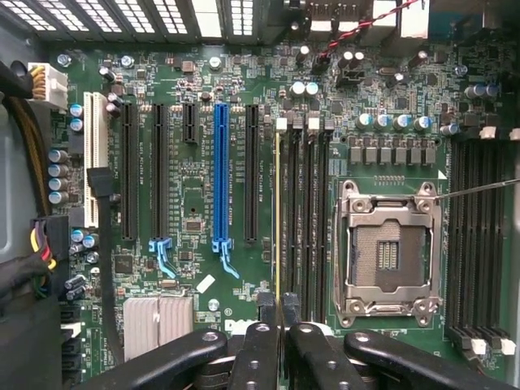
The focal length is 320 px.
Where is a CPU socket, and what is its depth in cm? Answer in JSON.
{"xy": [389, 248], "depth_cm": 22.2}
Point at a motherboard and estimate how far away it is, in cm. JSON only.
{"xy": [196, 204], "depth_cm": 21.8}
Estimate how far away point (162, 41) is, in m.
0.211
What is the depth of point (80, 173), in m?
0.215
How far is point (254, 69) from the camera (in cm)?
21.6
